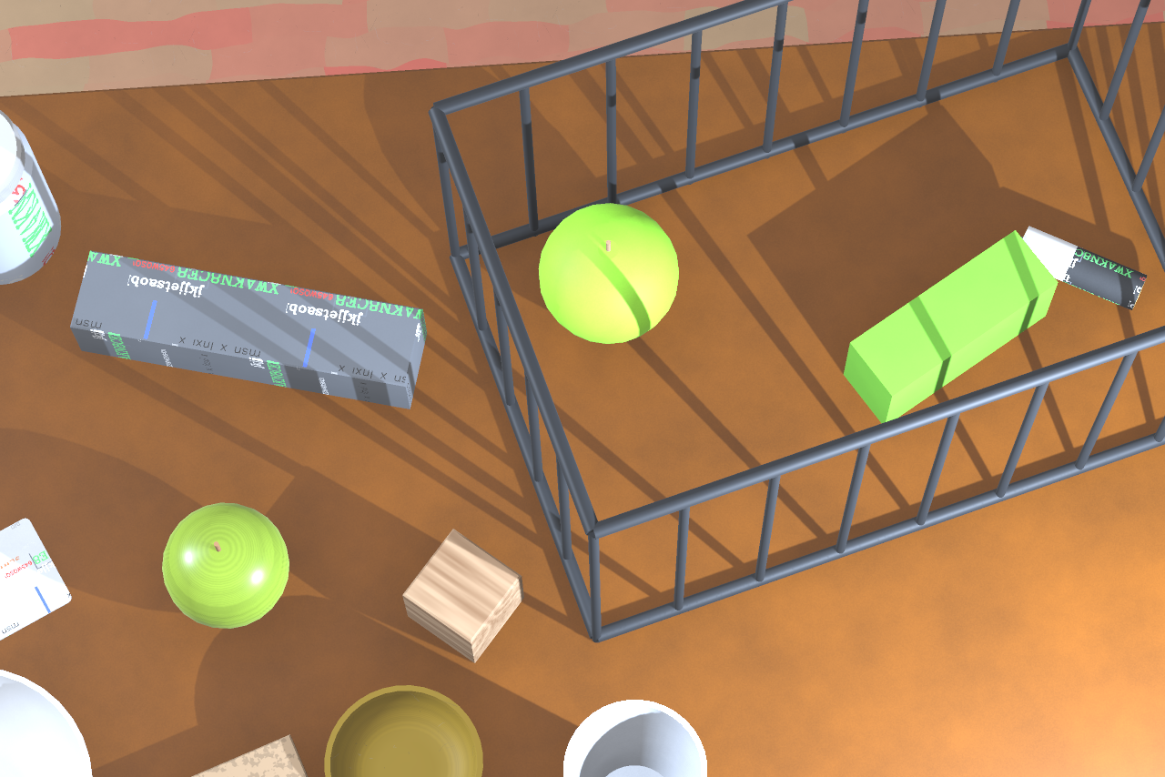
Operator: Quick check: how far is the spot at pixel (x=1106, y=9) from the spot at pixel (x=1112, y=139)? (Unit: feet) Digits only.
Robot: 3.6
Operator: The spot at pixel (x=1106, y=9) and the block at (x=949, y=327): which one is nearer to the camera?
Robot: block at (x=949, y=327)
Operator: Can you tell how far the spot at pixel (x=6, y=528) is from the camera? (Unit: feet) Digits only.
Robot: 5.4
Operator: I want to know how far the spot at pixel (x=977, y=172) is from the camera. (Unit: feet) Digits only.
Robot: 5.6
